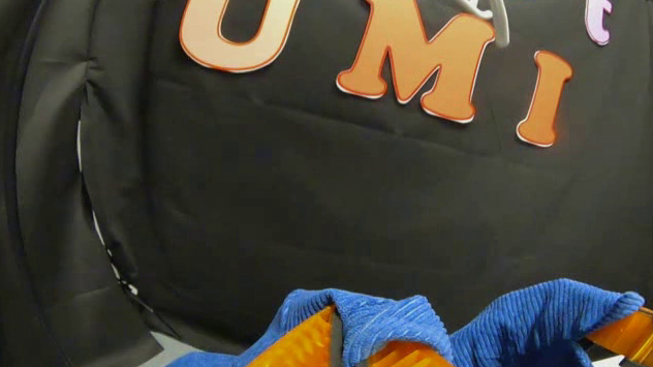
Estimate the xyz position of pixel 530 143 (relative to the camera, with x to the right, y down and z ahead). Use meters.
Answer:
(0.500, -0.104, 0.695)

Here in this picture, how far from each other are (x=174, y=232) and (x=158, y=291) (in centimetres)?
28.6

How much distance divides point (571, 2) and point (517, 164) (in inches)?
22.09

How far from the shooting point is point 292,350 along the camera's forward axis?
10.9 centimetres

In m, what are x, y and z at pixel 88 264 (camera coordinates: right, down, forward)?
(-0.698, 0.282, 0.756)

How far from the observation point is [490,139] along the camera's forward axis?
0.71 metres

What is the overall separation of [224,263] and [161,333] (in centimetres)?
52.5

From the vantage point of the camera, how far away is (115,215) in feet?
2.73

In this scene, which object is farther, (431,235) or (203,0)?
(431,235)

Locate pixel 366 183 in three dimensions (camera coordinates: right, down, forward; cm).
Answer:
(9.2, 0.1, 76.5)

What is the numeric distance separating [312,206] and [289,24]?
483 millimetres

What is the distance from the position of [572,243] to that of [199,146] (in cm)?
104.5

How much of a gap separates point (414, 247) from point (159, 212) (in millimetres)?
690

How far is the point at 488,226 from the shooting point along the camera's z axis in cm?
77.2

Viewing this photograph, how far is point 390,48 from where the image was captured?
26.36 inches

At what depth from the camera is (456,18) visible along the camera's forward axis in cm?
64.0

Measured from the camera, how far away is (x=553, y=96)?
2.154ft

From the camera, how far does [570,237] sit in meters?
0.73

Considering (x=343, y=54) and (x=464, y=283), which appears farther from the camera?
(x=464, y=283)

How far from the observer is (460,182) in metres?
0.75
